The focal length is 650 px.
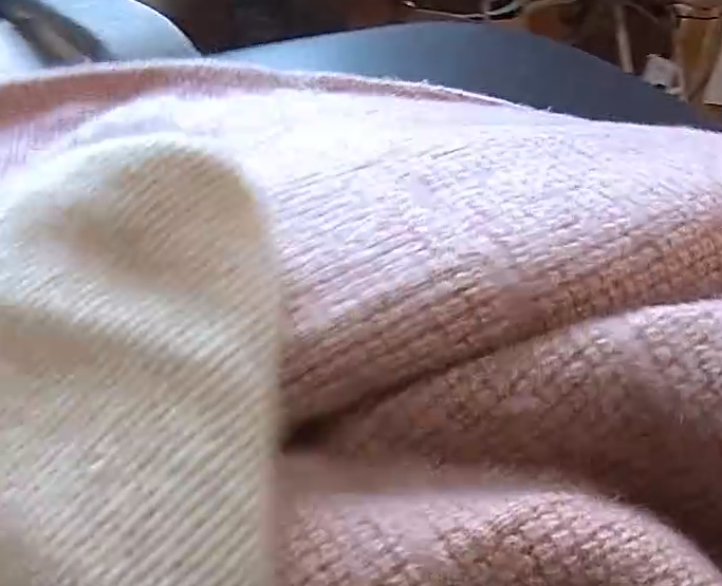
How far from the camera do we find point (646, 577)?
7.4 cm

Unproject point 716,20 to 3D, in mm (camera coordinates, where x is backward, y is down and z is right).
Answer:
(-1340, -712, 889)

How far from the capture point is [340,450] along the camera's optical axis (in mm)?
92

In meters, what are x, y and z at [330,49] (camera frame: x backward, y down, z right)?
(-0.339, -0.134, -0.012)

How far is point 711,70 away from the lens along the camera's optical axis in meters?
1.481

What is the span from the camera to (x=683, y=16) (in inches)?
49.43

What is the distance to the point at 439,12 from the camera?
0.896 m

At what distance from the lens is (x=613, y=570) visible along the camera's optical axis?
2.93 inches

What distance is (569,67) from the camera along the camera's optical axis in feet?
1.263

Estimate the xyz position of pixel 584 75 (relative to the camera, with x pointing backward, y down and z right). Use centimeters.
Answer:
(-37.6, -14.0, 14.1)

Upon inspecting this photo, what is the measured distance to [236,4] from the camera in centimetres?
110.3

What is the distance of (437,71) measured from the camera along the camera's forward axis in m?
0.333
